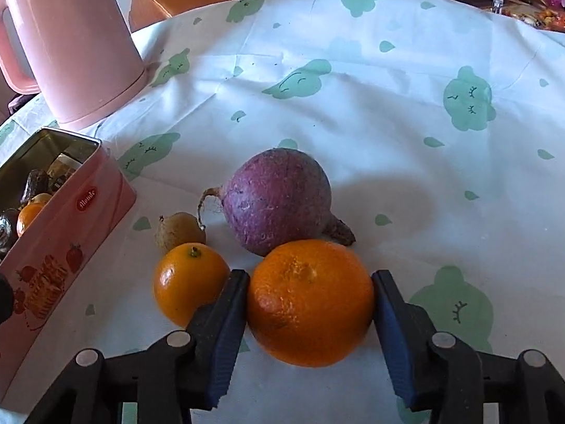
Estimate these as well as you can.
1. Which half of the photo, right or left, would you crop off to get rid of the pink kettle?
Left.
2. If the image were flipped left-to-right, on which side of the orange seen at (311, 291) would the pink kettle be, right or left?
Right.
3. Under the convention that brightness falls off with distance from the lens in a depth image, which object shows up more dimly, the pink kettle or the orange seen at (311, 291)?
The pink kettle.
